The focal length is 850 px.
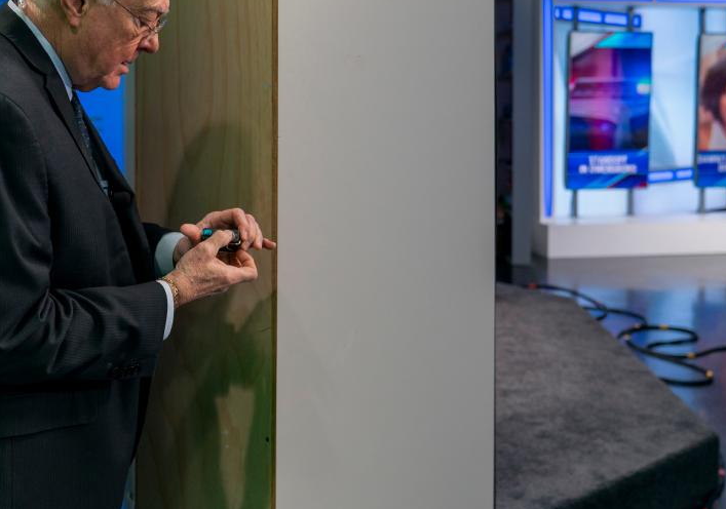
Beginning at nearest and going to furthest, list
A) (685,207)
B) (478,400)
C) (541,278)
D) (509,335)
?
(478,400)
(509,335)
(541,278)
(685,207)

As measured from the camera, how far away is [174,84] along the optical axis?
5.58 feet

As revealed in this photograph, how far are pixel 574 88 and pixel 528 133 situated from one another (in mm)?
718

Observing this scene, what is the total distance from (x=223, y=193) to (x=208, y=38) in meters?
0.30

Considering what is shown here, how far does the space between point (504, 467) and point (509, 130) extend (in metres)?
5.75

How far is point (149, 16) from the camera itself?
50.2 inches

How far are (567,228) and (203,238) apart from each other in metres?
7.10

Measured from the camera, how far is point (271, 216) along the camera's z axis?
58.5 inches

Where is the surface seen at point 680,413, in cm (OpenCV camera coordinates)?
(123, 61, 340)

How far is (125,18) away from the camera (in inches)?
49.1

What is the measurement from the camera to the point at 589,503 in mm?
2655

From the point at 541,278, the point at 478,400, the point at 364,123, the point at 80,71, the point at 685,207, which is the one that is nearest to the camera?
the point at 80,71

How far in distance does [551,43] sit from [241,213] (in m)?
7.19

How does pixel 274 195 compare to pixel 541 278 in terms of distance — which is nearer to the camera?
pixel 274 195

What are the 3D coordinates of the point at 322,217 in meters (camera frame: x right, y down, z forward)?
(-0.07, -0.07, 1.55)

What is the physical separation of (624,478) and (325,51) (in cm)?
190

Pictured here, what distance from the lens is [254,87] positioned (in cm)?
149

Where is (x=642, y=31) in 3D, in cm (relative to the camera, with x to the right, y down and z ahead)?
(287, -231, 885)

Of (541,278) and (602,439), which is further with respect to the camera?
(541,278)

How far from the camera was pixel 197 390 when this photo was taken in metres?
1.69

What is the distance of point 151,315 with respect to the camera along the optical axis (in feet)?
4.07

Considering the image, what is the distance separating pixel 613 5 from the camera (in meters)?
8.38
